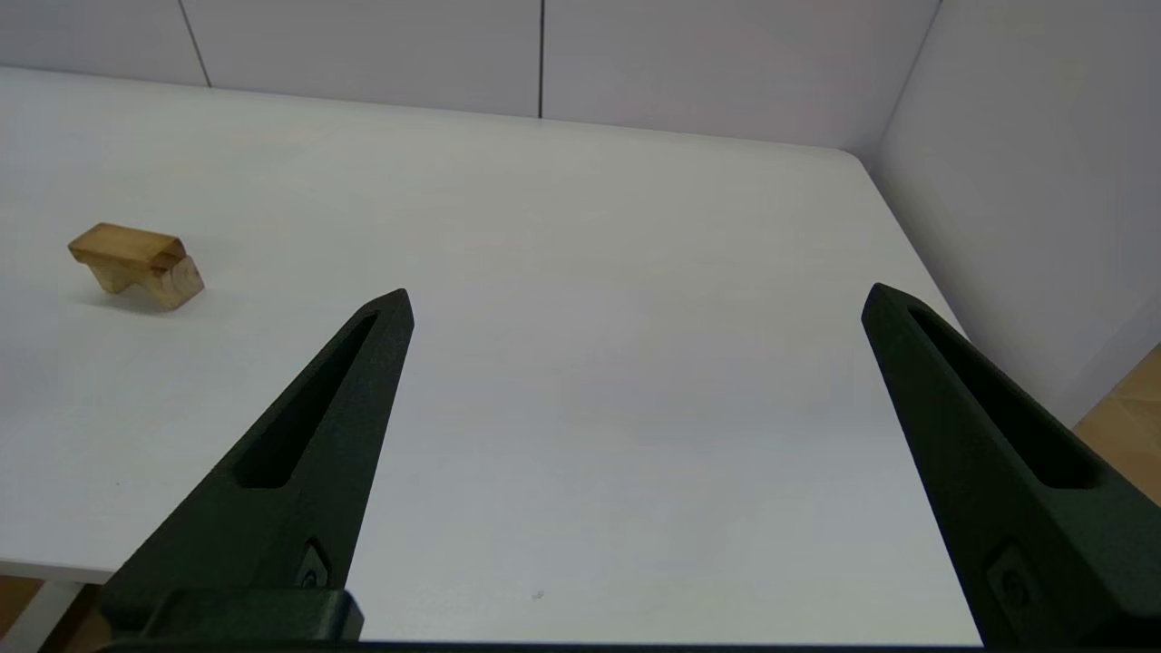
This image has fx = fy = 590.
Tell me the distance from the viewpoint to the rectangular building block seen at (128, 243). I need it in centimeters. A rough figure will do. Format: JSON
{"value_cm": 38}
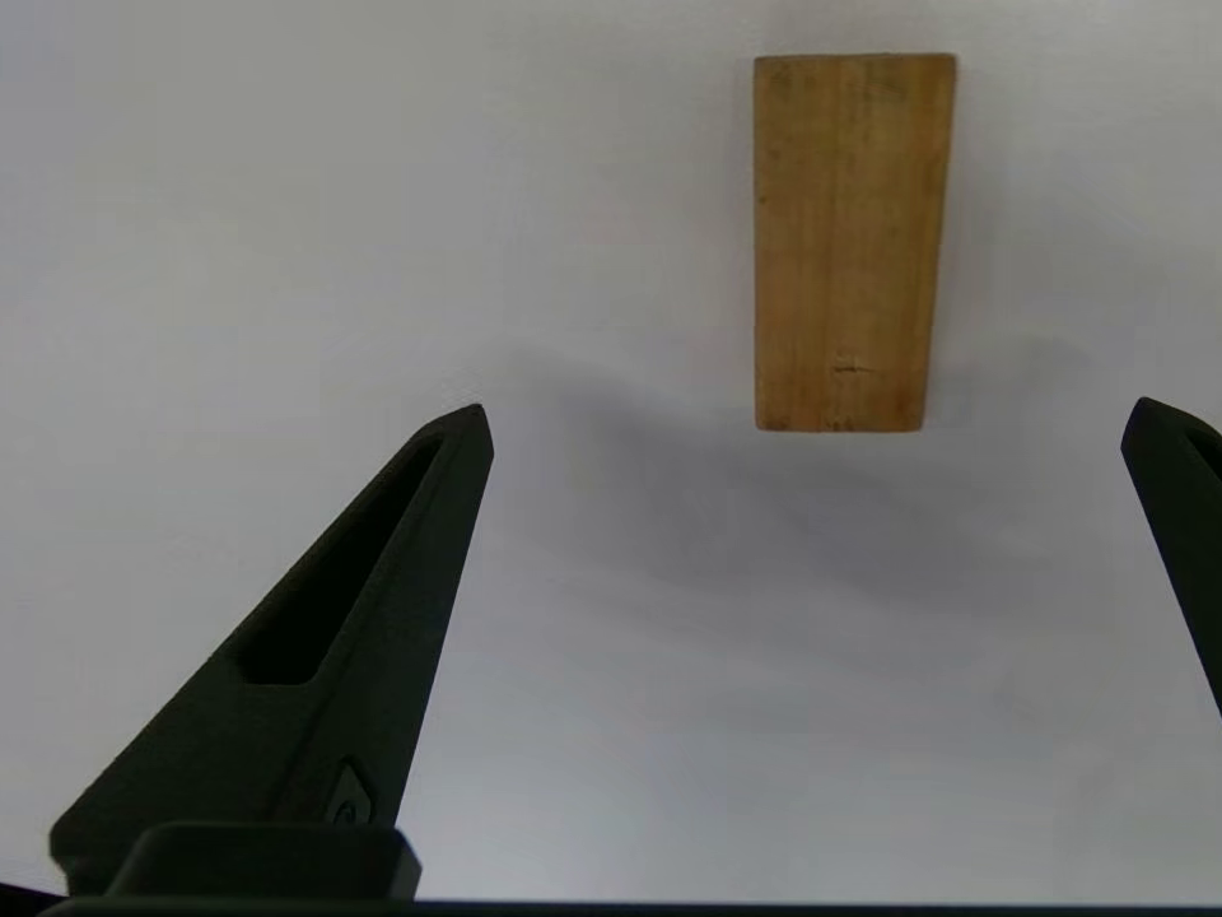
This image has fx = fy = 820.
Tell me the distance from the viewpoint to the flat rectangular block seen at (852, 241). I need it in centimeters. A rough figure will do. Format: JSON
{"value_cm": 13}
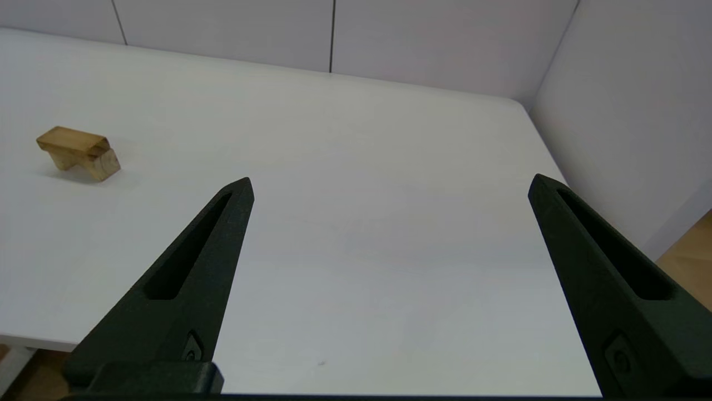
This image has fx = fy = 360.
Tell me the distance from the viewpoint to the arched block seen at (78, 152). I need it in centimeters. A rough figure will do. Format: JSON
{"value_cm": 37}
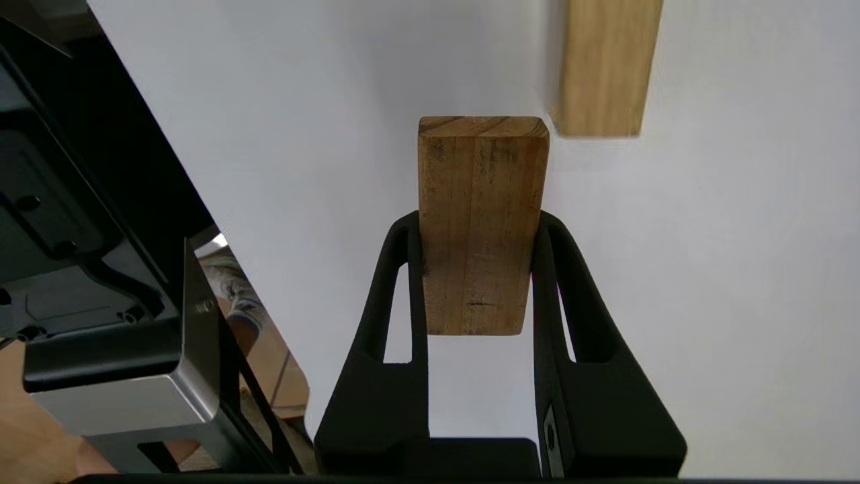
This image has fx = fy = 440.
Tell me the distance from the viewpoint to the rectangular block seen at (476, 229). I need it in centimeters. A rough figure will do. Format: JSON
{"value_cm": 12}
